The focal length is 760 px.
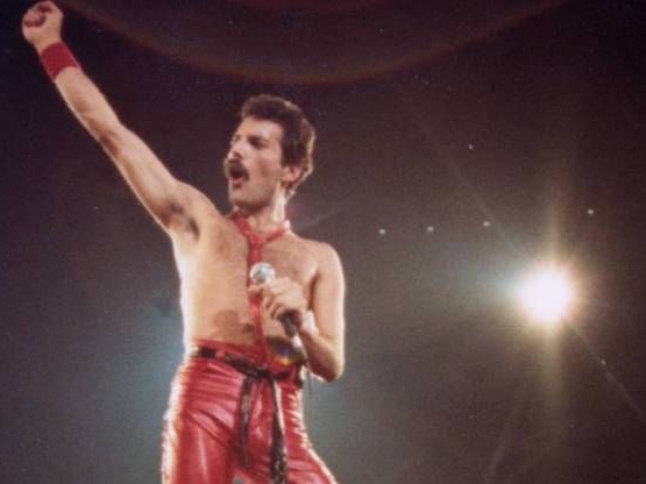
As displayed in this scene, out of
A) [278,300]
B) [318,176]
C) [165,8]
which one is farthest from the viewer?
[318,176]

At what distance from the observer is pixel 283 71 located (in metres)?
5.24

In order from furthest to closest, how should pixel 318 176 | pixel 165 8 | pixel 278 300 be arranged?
pixel 318 176 → pixel 165 8 → pixel 278 300

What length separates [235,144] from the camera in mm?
2829

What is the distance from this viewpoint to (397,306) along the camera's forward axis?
20.6 feet

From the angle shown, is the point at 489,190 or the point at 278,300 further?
the point at 489,190

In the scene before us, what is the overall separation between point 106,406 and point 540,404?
3410 millimetres

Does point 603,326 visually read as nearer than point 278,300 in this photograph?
No

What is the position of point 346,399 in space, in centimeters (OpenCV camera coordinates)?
(18, 126, 610)

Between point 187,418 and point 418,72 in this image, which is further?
point 418,72

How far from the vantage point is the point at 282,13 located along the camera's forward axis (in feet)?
16.5

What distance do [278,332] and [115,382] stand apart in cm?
348

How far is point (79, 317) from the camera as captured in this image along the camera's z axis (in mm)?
5437

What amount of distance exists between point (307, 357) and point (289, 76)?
129 inches

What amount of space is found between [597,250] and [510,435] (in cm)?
163

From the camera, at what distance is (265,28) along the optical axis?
5068 mm

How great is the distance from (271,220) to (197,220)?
0.41m

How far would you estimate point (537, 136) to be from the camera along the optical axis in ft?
18.9

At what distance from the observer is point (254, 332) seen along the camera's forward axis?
7.84ft

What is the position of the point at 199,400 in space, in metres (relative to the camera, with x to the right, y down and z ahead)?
(-0.37, 0.47, 2.25)

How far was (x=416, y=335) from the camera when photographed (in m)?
6.30

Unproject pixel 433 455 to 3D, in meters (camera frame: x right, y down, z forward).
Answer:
(0.89, 1.72, 6.16)

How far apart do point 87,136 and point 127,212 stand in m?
0.61
